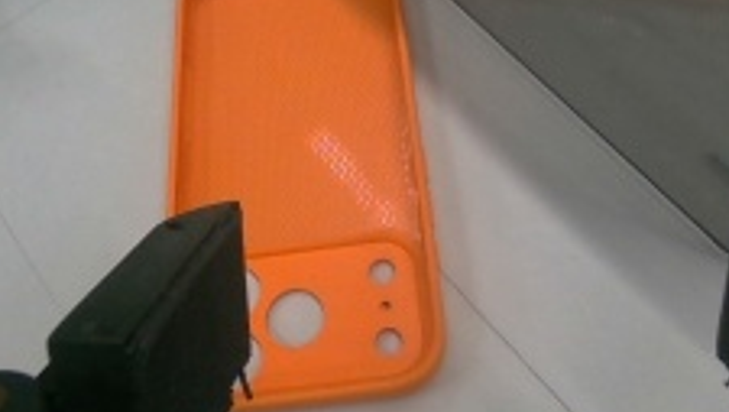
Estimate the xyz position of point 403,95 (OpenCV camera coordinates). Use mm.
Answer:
(13, -35, 223)

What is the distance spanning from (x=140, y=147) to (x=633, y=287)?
0.158 m

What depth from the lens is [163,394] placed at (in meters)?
0.072

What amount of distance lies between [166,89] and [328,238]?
8.1 centimetres

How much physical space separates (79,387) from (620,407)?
0.151 m

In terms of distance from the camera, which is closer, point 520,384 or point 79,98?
point 520,384

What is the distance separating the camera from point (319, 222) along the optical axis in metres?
0.210

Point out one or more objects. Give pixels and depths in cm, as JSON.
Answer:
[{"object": "case", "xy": [306, 157], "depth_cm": 22.0}]

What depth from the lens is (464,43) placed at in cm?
23.1

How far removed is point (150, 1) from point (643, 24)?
0.174 m

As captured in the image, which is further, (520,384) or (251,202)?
(251,202)

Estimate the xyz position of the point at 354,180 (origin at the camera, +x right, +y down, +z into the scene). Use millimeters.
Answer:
(-2, -8, 214)

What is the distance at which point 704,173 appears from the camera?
0.577ft

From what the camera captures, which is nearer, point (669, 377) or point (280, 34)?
point (669, 377)

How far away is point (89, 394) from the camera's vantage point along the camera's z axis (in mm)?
67

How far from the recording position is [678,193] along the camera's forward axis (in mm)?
193

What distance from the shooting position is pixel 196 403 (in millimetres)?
81

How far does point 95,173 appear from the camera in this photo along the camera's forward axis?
9.13 inches
